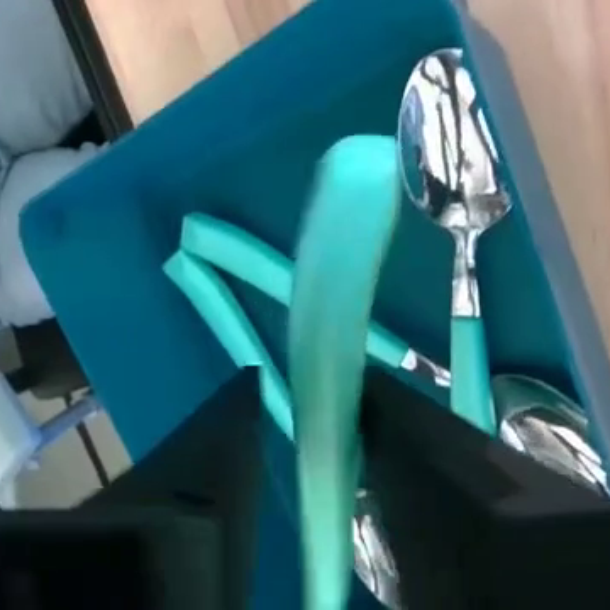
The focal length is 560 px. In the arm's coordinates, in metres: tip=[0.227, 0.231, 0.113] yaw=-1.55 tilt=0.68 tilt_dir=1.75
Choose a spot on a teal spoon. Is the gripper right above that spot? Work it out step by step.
Teal spoon: at (327, 322)
Going straight down, the gripper lands at: (323, 396)
Error right in the picture: about 0.000 m
Error up in the picture: about 0.017 m
Picture right, in the arm's axes = (cos(yaw), sin(yaw)) = (cos(-1.55), sin(-1.55)) = (0.021, -1.000)
Picture up, in the arm's axes = (-sin(yaw), cos(yaw)) = (1.000, 0.021)
Move = error right * picture right + error up * picture up = 0.000 * (0.021, -1.000) + 0.017 * (1.000, 0.021) = (0.017, 0.000) m
Goal = tip + move = (0.227, 0.231) + (0.017, 0.000) = (0.244, 0.231) m
Distance to move = sqrt(0.017^2 + 0.000^2) = 0.017 m
Lined up (within 0.02 m)? 0.017 < 0.02, so yes
